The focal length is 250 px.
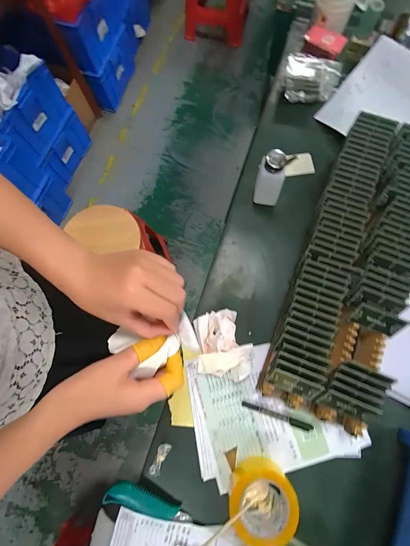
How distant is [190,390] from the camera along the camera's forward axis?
0.487 metres

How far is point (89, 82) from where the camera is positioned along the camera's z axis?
4.980 feet

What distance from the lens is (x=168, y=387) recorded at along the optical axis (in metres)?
0.254

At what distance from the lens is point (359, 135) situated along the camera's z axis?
1.664ft

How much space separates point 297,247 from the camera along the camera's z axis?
1.910ft

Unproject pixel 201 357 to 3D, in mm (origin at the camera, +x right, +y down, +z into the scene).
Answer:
(-5, 163, 476)

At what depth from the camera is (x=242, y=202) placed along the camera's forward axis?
607 millimetres

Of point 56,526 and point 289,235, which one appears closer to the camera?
point 289,235

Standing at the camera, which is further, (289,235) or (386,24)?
(386,24)

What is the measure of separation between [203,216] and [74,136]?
811 millimetres

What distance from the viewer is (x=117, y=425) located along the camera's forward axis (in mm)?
1182

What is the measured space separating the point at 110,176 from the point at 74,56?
59.2cm

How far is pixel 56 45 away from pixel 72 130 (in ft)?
1.329

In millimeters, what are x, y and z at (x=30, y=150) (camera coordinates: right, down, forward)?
(-827, -582, 1265)

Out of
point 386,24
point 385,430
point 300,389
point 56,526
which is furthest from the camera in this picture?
point 56,526

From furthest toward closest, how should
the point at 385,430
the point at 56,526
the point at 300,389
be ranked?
the point at 56,526 → the point at 385,430 → the point at 300,389

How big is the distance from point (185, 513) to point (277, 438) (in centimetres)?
21.0

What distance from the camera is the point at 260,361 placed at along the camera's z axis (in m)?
0.507

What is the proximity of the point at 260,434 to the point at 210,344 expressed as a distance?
0.191 m

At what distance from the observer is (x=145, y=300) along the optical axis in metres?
0.235

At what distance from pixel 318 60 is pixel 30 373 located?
0.902 meters

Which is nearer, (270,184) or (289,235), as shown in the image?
(270,184)

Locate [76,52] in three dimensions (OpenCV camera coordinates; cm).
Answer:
(-65.0, -113.0, 136.8)
